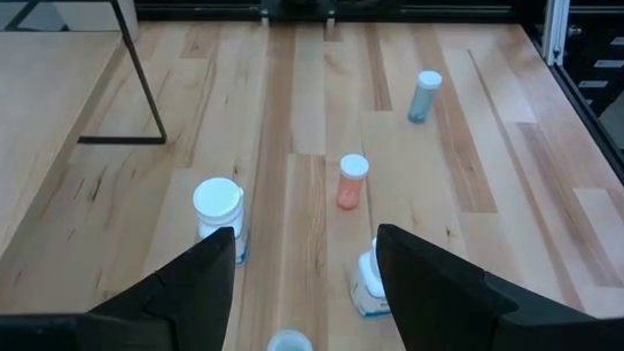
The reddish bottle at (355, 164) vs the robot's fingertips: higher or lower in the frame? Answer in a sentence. The reddish bottle at (355, 164) is higher in the frame.
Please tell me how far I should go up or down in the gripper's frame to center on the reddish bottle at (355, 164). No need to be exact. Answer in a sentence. The up/down move of the end effector in its own frame that lines it up with the reddish bottle at (355, 164) is 5 cm down.
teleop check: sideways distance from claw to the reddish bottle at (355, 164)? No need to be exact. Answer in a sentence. Centering the tool tip on the reddish bottle at (355, 164) calls for a sideways translation of 7 cm right.
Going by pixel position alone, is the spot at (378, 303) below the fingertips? Yes.
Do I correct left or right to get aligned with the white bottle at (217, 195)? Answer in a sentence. Relative to the end effector, the white bottle at (217, 195) falls on the left.
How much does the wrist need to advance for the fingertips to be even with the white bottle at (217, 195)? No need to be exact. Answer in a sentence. Looking down the gripper's axis, the fingertips are behind the white bottle at (217, 195) by 18 cm.
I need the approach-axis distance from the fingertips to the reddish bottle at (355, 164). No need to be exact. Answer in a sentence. Along the gripper's pointing direction, the reddish bottle at (355, 164) lies ahead of the fingertips by 23 cm.
